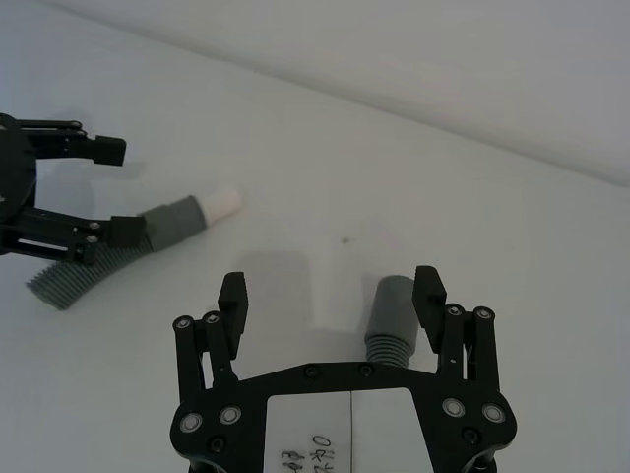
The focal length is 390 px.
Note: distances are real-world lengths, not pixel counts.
Q1. What distance is there between the point at [373, 23] and the point at [449, 148]? A rough figure will do. Tell me briefly.
A1. Estimated: 0.12 m.

Q2. What's the range from the camera to the point at [93, 108]? A rough figure will do. Tell me briefly.
A2. The point at [93, 108] sits about 0.32 m away.

Q3. How far is the point at [449, 148] from me, looking through this camera? A rough figure will do. Tell me briefly.
A3. Maybe 0.31 m.

Q4. What's the difference between how far the point at [373, 23] is and how far the point at [373, 287] is from the camera? A rough figure will do. Tell me briefly.
A4. Close to 0.08 m.

Q5. Estimate the camera's range to the point at [69, 404]. A rough figure will do. Tell me briefly.
A5. Somewhere near 0.19 m.

Q6. Please estimate how far the point at [69, 404] lies from the point at [373, 287]. A rough figure will do. Tell me briefly.
A6. I get 0.17 m.

